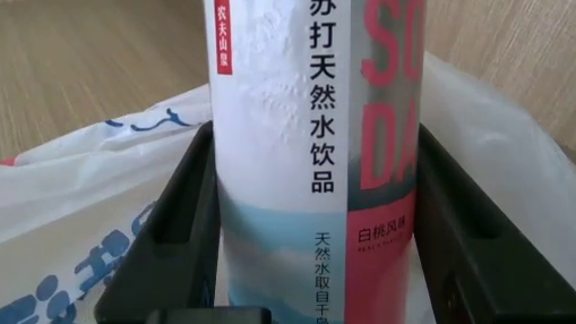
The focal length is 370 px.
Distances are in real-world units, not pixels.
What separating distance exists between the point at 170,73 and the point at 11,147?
0.424 ft

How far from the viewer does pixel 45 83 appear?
29.2 centimetres

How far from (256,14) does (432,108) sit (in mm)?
86

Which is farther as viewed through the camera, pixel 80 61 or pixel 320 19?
pixel 80 61

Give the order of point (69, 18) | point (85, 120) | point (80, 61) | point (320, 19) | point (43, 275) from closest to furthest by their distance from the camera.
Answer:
point (320, 19), point (43, 275), point (85, 120), point (80, 61), point (69, 18)

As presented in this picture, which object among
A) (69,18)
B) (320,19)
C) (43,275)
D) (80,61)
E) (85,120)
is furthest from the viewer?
(69,18)

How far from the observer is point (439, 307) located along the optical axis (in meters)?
0.088

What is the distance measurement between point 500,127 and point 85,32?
0.380 m

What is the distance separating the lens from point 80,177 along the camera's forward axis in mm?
124

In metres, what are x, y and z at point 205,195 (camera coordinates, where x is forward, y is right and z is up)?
(0.090, -0.020, -0.008)

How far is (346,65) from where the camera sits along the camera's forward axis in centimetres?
7.4

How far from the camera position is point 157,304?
65mm

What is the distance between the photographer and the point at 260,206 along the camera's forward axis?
3.38 inches

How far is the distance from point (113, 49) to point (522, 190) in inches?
13.43

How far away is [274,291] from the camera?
0.298 ft

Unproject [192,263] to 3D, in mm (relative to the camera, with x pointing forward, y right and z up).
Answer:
(73, -19, -20)

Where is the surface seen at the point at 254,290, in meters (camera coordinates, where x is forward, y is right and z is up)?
(0.095, -0.009, -0.032)

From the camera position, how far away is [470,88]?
0.415 feet

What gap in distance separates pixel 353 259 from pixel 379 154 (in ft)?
0.083

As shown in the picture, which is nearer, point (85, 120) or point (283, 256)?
point (283, 256)

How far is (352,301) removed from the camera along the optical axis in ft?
0.297

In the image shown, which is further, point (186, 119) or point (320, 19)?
point (186, 119)

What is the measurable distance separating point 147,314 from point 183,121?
80 millimetres
